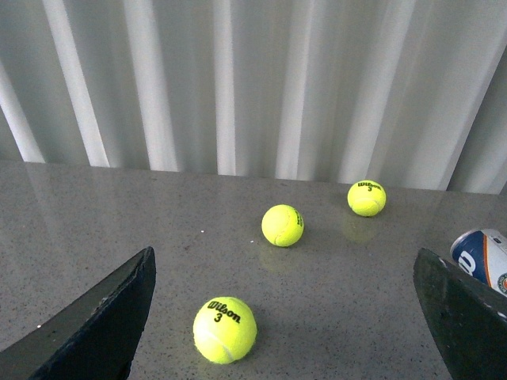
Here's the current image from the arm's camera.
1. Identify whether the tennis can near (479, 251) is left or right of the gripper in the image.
Easy: right.
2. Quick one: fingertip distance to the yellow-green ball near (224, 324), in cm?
Looks like 24.5 centimetres.
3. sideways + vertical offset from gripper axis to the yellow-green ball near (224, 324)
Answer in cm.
It's 3.7 centimetres to the left and 20.2 centimetres down in the gripper's frame.
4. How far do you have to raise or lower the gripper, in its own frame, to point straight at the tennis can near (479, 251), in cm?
In the gripper frame, the vertical correction needed to align with the tennis can near (479, 251) is 20.4 centimetres down.
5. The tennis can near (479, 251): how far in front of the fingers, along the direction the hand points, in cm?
Approx. 24.4 centimetres.
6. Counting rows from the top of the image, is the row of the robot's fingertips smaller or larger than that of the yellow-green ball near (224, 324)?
The row number is smaller for the robot's fingertips.
